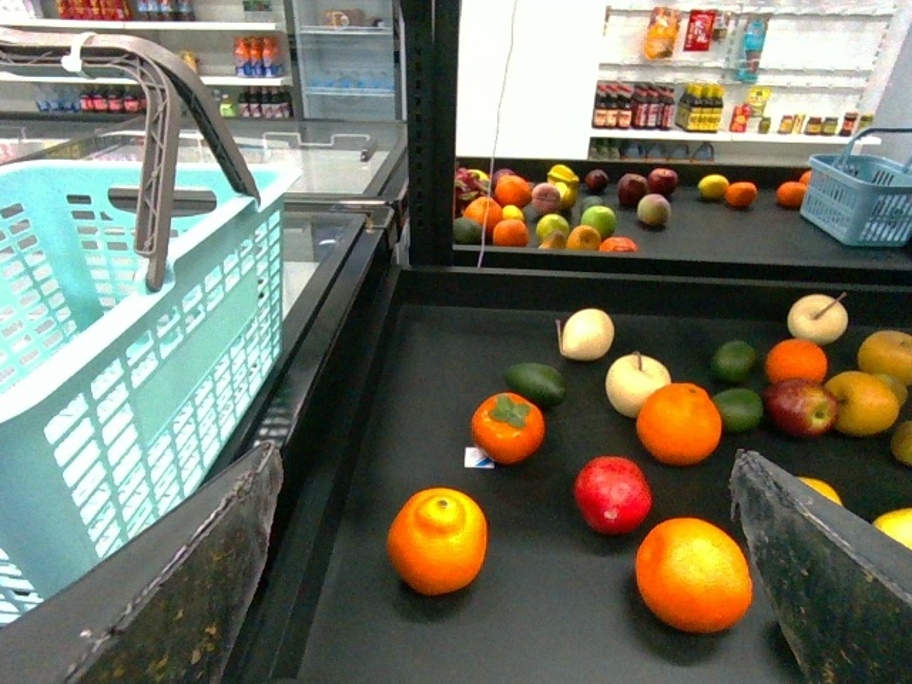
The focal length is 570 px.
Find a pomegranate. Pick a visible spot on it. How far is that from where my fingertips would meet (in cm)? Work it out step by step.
Where the fingertips would meet: at (505, 467), depth ≈ 10.2 cm
Pomegranate: at (614, 493), depth ≈ 55.6 cm
Ahead = object depth − fingertip depth = 55.6 − 10.2 = 45.4 cm
Right of the fingertips ≈ 14.7 cm
Down from the fingertips ≈ 12.1 cm
Straight-line distance = √(ahead² + right² + down²) = √(45.4² + 14.7² + 12.1²) = 49.2 cm
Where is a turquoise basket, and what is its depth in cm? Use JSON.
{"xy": [130, 327], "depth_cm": 27.9}
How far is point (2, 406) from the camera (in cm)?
21.8
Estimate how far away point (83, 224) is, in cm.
51.0
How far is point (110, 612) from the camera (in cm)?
6.2
